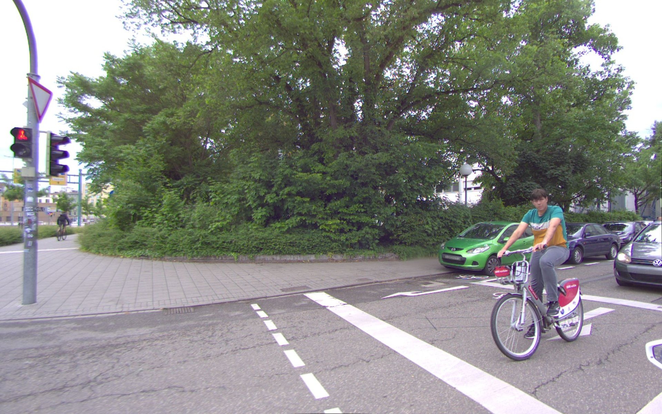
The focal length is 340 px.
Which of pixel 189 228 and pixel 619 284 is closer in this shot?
pixel 619 284

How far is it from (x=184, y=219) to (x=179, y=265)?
2.88 metres

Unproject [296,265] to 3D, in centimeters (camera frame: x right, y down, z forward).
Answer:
(-108, 154, 975)

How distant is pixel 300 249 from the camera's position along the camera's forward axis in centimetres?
1168

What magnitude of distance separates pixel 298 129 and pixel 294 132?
0.28m

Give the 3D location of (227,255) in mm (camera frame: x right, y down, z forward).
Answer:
(-3567, 1469, 11375)

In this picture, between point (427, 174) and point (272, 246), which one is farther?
point (427, 174)

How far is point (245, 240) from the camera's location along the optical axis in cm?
1159

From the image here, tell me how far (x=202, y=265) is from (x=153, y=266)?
1232 millimetres

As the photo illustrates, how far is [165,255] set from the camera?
1115cm

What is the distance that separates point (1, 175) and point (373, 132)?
27.7 metres

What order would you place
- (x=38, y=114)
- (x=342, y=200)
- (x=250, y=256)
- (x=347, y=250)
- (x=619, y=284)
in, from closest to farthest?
(x=38, y=114) → (x=619, y=284) → (x=250, y=256) → (x=347, y=250) → (x=342, y=200)

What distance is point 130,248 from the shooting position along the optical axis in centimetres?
1215

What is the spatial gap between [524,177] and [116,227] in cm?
2012

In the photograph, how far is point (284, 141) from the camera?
46.9ft

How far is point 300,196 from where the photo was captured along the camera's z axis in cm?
1256

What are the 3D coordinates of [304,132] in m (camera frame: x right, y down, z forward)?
(-1.21, -3.11, 14.31)

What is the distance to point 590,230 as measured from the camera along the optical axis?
500 inches

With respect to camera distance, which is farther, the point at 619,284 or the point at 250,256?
the point at 250,256

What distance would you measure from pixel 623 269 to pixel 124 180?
1621 centimetres

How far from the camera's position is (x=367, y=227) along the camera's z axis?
1228 centimetres

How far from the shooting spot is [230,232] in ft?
38.0

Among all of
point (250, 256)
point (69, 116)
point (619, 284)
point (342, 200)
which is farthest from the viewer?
point (69, 116)
